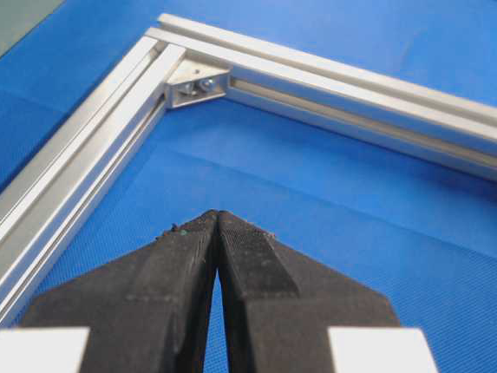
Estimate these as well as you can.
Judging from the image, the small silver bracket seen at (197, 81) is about 1.6 inches long.
